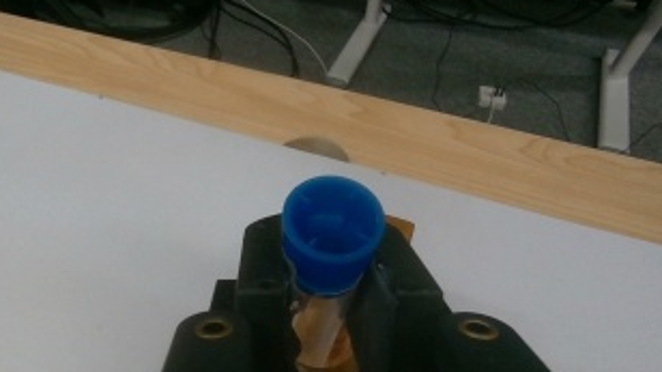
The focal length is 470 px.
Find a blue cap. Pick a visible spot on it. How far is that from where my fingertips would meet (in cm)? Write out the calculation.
Where the fingertips would meet: at (309, 258), depth ~ 11.2 cm
Blue cap: at (332, 209), depth ~ 9.1 cm
Forward = object depth - fingertip depth = 9.1 - 11.2 = -2.1 cm
Right of the fingertips ~ 0.3 cm
Down from the fingertips ~ -1.1 cm
Distance = sqrt(forward**2 + right**2 + down**2) = sqrt((-2.1)**2 + 0.3**2 + (-1.1)**2) = 2.4 cm
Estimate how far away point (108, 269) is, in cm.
23.8
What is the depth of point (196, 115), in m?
0.347
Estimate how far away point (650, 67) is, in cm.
144.4
